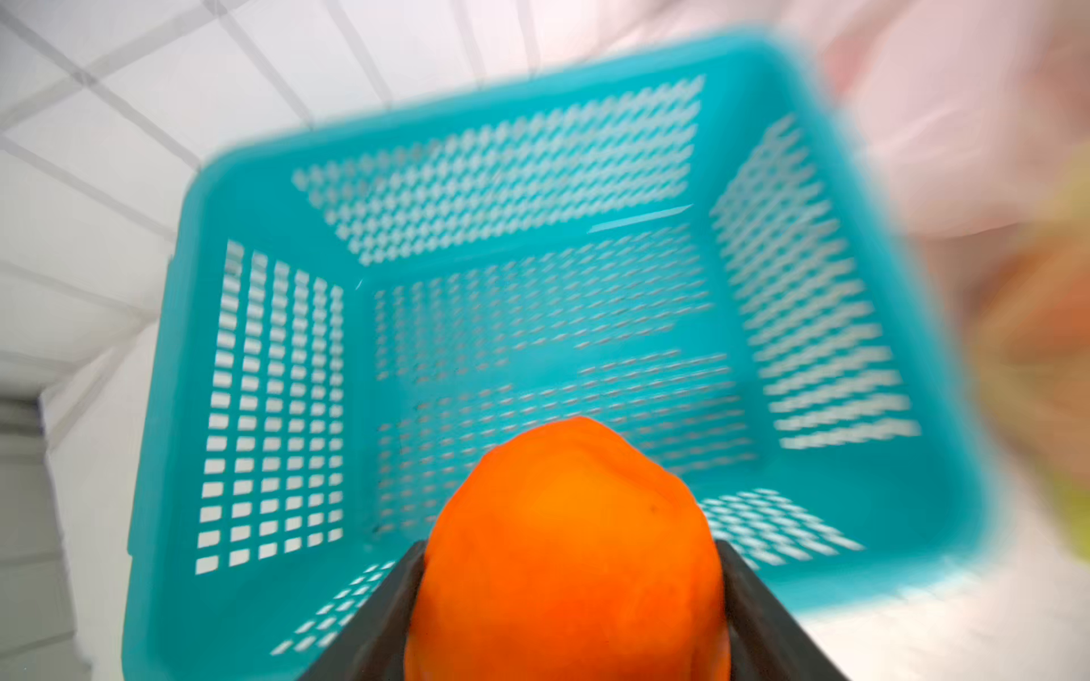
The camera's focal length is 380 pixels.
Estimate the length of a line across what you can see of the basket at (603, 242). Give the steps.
Actual size ≈ 33.6 cm
Edge pixels: (144, 437), (913, 295)
Apparent size = √((913 - 144)² + (437 - 295)²) = 782 px
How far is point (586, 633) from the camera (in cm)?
6.3
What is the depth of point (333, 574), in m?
0.217
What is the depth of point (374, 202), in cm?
24.0
